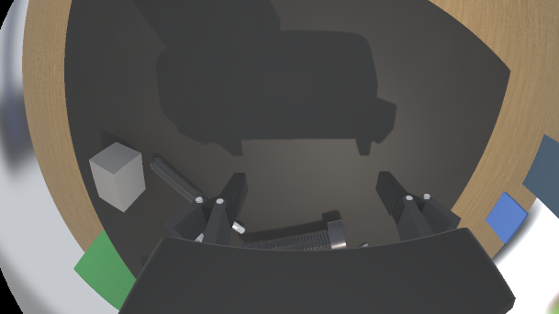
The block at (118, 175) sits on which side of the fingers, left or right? Left
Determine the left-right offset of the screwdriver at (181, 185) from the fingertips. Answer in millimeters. 139 mm left
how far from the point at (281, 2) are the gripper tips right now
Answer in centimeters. Roughly 14.9 cm
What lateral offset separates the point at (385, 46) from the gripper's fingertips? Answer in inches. 2.4 in right
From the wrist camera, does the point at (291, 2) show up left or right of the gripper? Left
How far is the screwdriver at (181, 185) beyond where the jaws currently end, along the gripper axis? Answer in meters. Roughly 0.025 m
